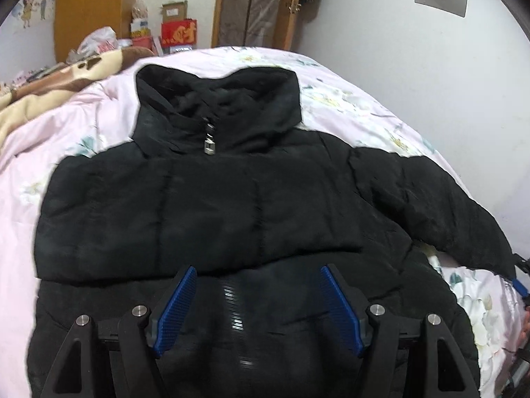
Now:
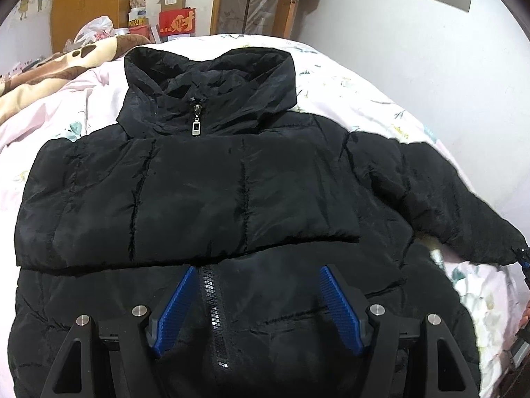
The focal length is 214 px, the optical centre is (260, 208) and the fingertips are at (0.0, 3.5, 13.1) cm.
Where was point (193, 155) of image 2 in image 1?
[211, 175]
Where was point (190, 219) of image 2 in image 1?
[211, 235]
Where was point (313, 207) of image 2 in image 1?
[320, 221]
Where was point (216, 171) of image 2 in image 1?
[233, 190]
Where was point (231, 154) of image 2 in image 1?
[246, 173]
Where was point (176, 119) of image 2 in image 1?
[189, 138]
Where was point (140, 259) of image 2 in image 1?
[166, 272]
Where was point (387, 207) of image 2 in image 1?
[388, 219]
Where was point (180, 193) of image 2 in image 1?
[201, 211]
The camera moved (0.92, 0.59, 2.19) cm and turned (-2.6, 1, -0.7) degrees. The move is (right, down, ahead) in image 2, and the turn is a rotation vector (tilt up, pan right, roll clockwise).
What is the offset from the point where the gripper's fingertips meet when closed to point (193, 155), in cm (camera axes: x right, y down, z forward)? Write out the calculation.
Match in image 1: (211, 175)
Lens distortion: too large to triangulate
Estimated depth ~ 20.0 cm
Right of the camera ~ -6.7 cm
Down from the camera ~ -5.2 cm
From the fingertips = (right, down, depth) - fingertips = (-6.7, -5.2, 20.0) - (0.0, 3.5, 13.1) = (-6.7, -8.7, 6.9) cm
Between the fingers? no
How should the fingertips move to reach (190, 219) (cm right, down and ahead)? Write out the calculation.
Match in image 1: (211, 235)
Lens distortion: too large to triangulate
Estimated depth ~ 16.8 cm
Right of the camera ~ -5.7 cm
Down from the camera ~ 0.9 cm
From the fingertips = (right, down, depth) - fingertips = (-5.7, 0.9, 16.8) - (0.0, 3.5, 13.1) = (-5.7, -2.6, 3.7) cm
Between the fingers? no
